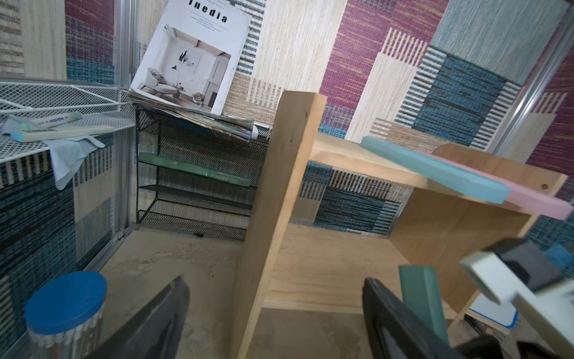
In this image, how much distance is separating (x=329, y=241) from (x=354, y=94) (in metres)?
0.411

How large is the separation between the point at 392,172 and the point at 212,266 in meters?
0.539

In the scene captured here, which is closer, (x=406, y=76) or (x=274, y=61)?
(x=274, y=61)

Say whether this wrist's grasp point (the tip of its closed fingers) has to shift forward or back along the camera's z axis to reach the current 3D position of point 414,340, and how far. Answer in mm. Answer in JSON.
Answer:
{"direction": "back", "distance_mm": 29}

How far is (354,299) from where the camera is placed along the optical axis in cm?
33.1

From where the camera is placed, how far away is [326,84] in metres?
0.581

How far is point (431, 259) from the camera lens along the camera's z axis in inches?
16.89

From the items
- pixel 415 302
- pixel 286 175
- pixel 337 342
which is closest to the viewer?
pixel 415 302

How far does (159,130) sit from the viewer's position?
0.556 metres

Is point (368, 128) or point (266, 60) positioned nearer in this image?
point (266, 60)

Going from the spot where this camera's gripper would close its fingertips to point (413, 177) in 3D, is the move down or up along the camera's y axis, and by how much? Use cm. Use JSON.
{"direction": "up", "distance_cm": 4.7}

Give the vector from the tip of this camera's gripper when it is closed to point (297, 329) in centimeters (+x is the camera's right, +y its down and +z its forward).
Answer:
(4.7, 29.9, 38.9)

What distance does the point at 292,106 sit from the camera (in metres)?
0.279

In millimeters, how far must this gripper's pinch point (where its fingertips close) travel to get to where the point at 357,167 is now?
176

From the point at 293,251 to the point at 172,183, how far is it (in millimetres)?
439

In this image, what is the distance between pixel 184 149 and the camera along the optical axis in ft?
1.915

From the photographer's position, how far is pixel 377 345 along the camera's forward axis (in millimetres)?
87

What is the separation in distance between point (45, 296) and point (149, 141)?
41.3cm

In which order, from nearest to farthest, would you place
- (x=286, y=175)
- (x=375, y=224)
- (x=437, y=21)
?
(x=286, y=175), (x=437, y=21), (x=375, y=224)

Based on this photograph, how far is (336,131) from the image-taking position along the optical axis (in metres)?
0.639

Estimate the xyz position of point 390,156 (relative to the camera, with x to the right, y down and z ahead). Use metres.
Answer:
(0.171, -0.025, 0.305)

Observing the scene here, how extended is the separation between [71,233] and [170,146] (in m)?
0.285

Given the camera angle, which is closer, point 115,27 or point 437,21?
point 115,27

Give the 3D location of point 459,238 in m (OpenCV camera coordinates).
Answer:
(0.350, 0.116, 0.385)

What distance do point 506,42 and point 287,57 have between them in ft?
2.228

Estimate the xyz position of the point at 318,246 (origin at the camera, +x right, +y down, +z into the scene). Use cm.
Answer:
(8.8, 14.5, 43.2)

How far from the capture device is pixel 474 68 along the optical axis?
624 mm
